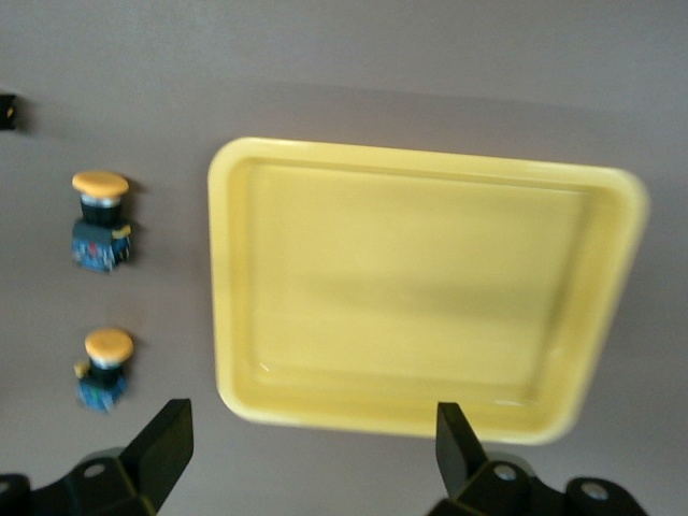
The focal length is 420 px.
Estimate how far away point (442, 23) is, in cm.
30.0
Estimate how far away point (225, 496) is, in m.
0.477
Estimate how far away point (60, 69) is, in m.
0.322
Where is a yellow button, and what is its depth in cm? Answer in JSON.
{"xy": [97, 183], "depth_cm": 32.8}
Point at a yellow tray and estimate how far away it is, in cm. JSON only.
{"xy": [392, 282], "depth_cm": 37.4}
